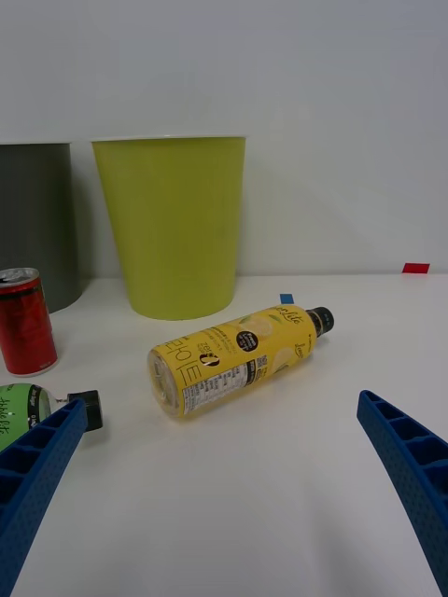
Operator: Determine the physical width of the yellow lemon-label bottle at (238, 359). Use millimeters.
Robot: 65 millimeters.
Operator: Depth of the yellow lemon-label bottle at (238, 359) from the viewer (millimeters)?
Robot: 318 millimeters.
